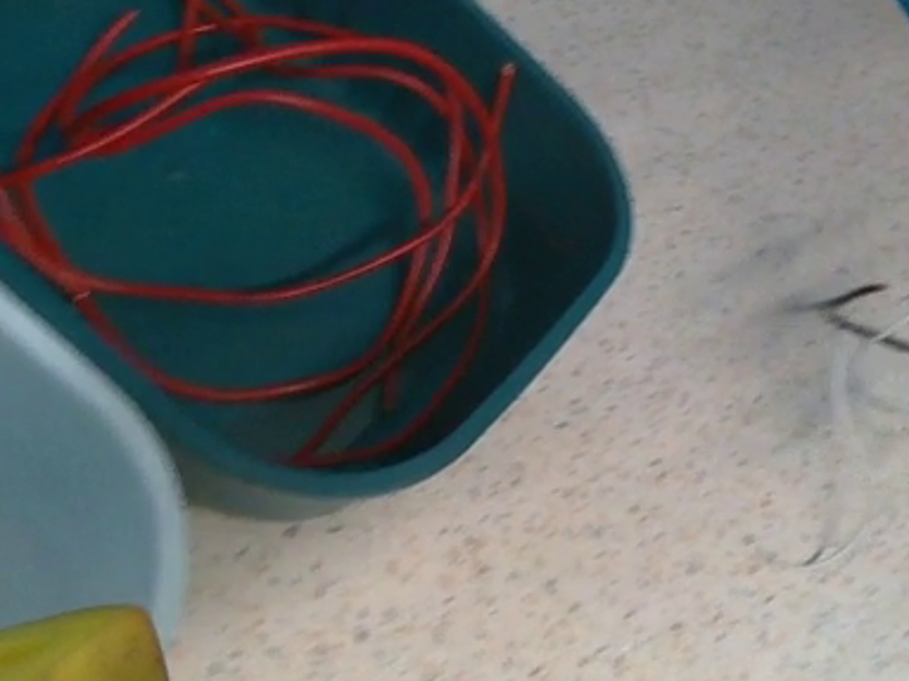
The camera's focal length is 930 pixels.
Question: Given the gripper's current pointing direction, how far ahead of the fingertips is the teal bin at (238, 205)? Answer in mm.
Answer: ~206mm

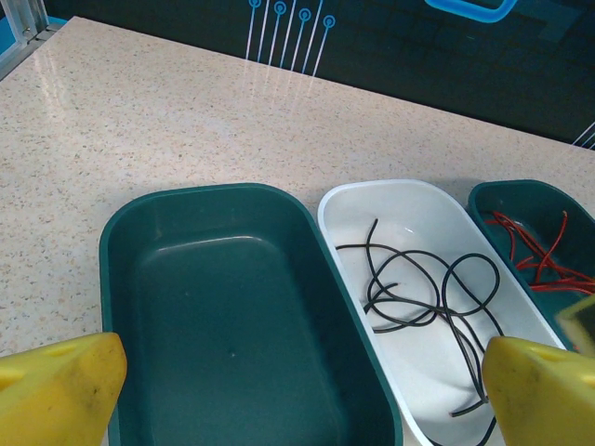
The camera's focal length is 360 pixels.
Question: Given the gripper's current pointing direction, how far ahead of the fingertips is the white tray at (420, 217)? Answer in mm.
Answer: ~293mm

